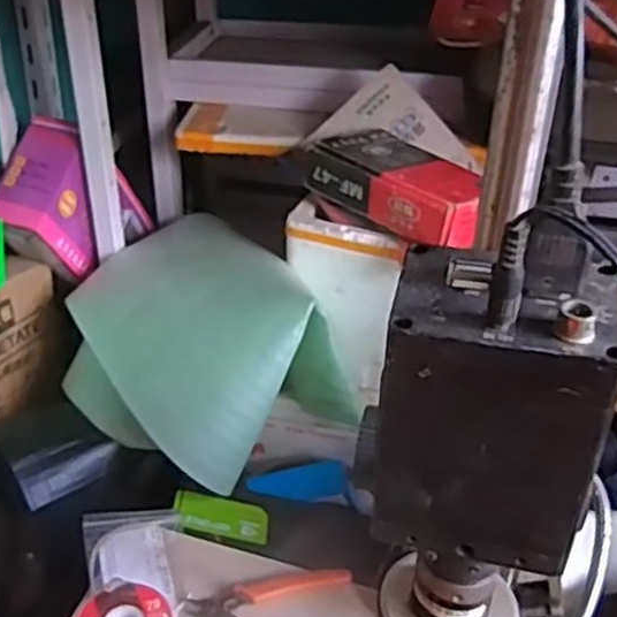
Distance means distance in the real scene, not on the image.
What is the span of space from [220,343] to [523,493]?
66.4 cm

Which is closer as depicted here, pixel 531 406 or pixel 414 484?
pixel 531 406

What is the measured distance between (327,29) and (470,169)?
0.451 meters

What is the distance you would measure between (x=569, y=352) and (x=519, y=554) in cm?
8.4

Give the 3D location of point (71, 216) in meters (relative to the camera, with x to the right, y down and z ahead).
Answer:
(-0.321, -0.124, 1.058)

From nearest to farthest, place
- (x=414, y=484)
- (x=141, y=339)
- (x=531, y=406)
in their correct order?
(x=531, y=406) < (x=414, y=484) < (x=141, y=339)

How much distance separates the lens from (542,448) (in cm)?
24.5

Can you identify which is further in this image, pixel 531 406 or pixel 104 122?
pixel 104 122

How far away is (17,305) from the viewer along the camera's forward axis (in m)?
1.061

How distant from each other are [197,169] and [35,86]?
0.427 metres

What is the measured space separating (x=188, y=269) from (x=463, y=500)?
75.9 cm

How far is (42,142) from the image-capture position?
1043 millimetres

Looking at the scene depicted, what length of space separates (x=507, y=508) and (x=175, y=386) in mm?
680

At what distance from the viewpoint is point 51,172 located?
3.371 feet

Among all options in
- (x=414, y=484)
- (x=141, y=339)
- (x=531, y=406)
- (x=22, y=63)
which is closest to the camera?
(x=531, y=406)

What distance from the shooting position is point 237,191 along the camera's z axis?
1.534 meters

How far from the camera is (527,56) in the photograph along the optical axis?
338mm

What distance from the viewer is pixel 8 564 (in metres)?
0.994

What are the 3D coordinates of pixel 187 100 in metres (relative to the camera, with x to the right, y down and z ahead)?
(-0.187, -0.317, 1.212)

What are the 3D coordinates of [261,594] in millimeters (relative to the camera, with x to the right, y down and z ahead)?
(-35, 209, 581)

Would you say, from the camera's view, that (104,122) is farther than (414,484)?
Yes

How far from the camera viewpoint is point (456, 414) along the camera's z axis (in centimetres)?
24.4

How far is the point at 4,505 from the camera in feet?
3.323
